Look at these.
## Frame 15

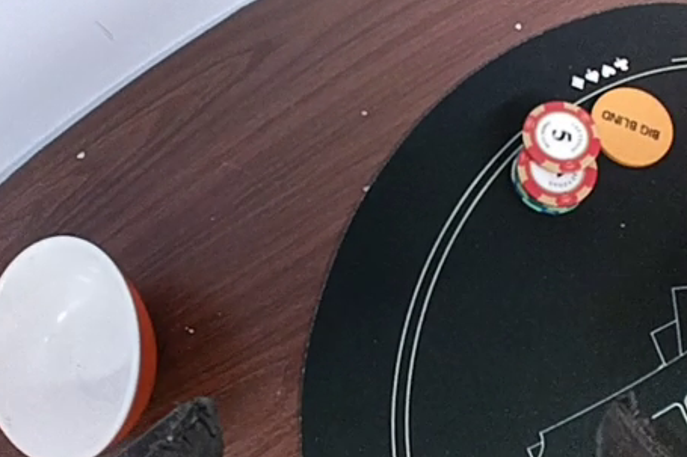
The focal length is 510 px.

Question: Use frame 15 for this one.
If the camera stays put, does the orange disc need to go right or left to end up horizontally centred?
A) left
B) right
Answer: A

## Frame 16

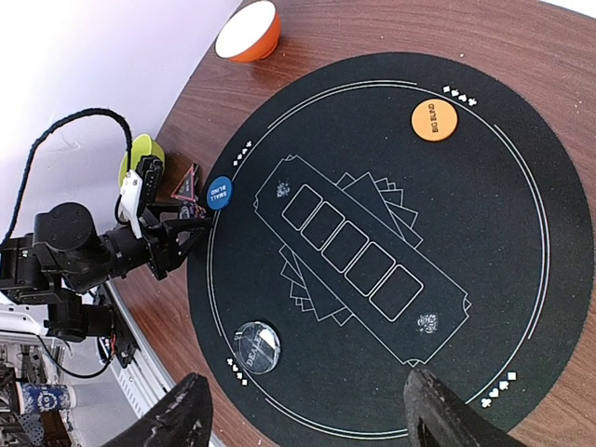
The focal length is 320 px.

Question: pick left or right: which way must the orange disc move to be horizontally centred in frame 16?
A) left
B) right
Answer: A

